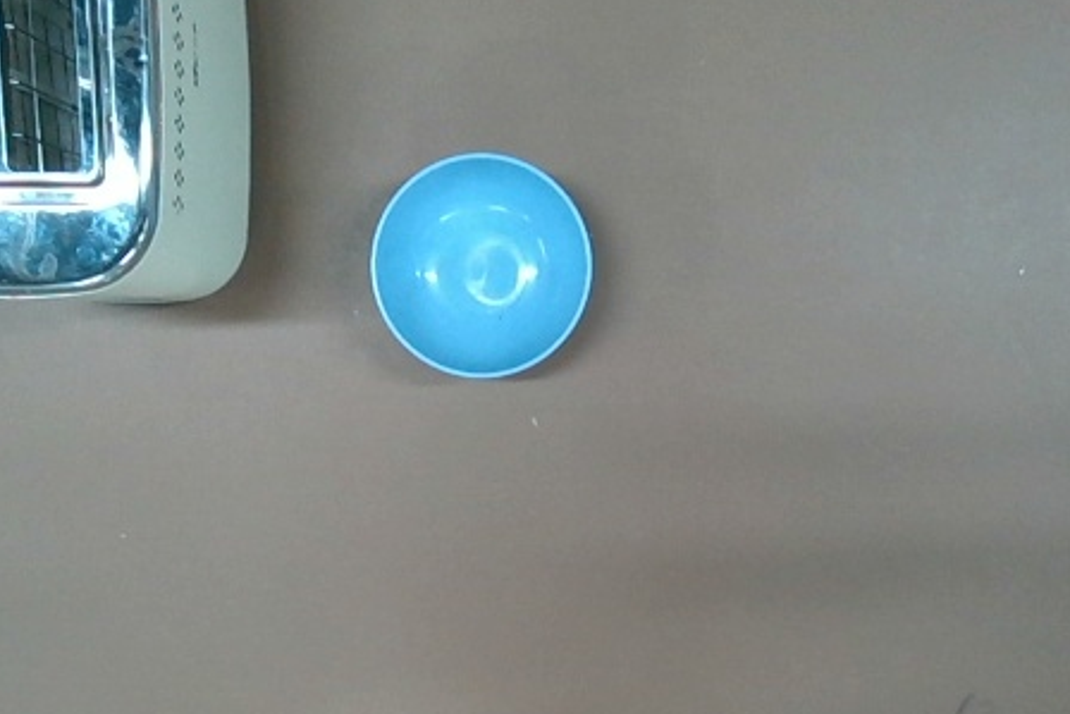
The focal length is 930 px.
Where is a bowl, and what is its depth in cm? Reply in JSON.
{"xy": [481, 247], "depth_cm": 60.0}
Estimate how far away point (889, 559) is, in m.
0.65
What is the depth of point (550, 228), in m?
0.59
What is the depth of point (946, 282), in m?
0.62
